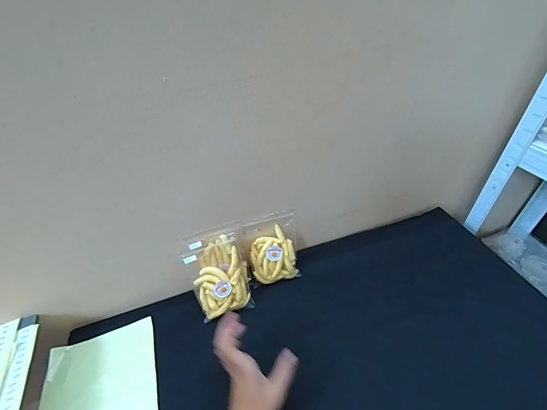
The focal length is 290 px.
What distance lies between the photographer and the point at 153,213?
1.574ft

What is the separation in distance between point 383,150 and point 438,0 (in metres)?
0.22

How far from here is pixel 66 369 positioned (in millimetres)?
461

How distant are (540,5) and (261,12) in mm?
451

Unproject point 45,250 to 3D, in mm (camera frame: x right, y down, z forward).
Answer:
(-343, 69, 432)

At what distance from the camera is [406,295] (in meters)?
0.49

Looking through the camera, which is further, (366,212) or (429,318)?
(366,212)

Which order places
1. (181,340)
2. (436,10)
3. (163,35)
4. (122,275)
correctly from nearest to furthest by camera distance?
1. (163,35)
2. (436,10)
3. (181,340)
4. (122,275)

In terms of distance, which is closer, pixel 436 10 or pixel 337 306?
pixel 436 10

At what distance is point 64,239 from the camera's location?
0.44m

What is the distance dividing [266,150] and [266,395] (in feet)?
1.08

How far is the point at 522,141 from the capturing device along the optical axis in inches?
21.21

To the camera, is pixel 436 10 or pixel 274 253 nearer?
pixel 436 10

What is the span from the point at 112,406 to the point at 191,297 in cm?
18.7

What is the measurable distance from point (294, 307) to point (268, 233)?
138mm

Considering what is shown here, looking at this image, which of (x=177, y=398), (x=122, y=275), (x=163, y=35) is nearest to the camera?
(x=163, y=35)

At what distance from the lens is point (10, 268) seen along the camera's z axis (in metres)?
0.42

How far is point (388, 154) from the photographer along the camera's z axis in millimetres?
525

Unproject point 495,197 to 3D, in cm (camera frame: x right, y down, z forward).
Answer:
(48.3, -1.7, 62.5)

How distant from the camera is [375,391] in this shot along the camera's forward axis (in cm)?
41.3

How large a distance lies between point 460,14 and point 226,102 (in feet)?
1.15

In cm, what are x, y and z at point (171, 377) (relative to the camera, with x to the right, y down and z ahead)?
(-15.9, 26.9, 44.7)

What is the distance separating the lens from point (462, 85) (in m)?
0.50
